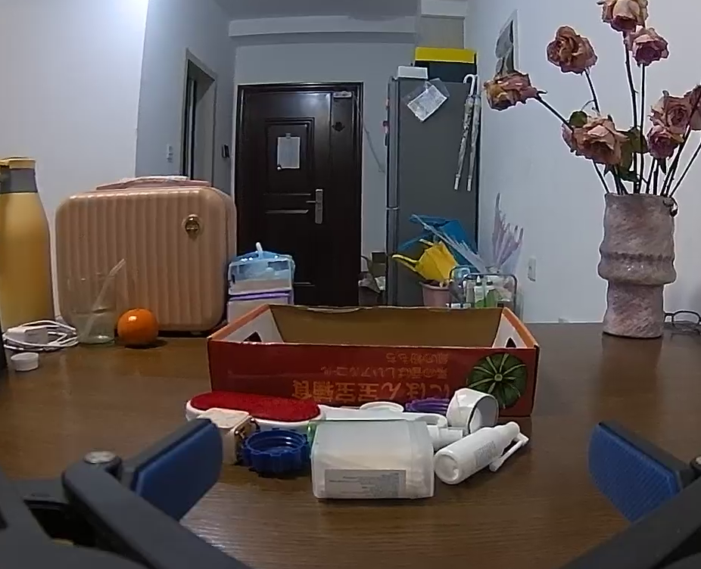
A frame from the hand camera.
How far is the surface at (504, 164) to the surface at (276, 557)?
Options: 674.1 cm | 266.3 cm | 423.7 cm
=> 266.3 cm
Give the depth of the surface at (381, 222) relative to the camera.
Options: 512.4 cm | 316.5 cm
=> 512.4 cm
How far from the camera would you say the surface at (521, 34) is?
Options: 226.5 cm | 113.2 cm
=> 226.5 cm
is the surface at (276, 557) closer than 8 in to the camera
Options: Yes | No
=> No
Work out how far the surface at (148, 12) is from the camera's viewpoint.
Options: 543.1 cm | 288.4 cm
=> 288.4 cm
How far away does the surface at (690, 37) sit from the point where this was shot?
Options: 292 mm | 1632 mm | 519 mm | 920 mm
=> 920 mm
